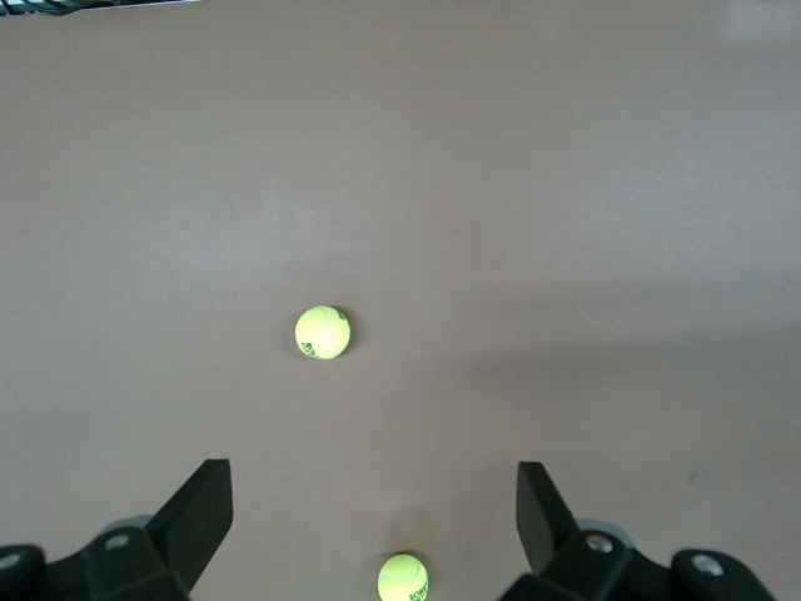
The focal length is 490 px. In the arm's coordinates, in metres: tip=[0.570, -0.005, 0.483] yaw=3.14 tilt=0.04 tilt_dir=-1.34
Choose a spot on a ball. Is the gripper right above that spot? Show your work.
Ball: at (323, 328)
Going straight down, the gripper lands at: (401, 335)
Error right in the picture: about -0.094 m
Error up in the picture: about 0.017 m
Picture right, in the arm's axes = (cos(yaw), sin(yaw)) = (cos(3.14), sin(3.14)) = (-1.000, 0.002)
Picture up, in the arm's axes = (-sin(yaw), cos(yaw)) = (-0.002, -1.000)
Move = error right * picture right + error up * picture up = -0.094 * (-1.000, 0.002) + 0.017 * (-0.002, -1.000) = (0.094, -0.017) m
New position = tip + move = (0.570, -0.005) + (0.094, -0.017) = (0.664, -0.022) m
Distance to move = sqrt(0.094^2 + (-0.017)^2) = 0.096 m
Lined up (within 0.02 m)? 0.096 >= 0.02, so no
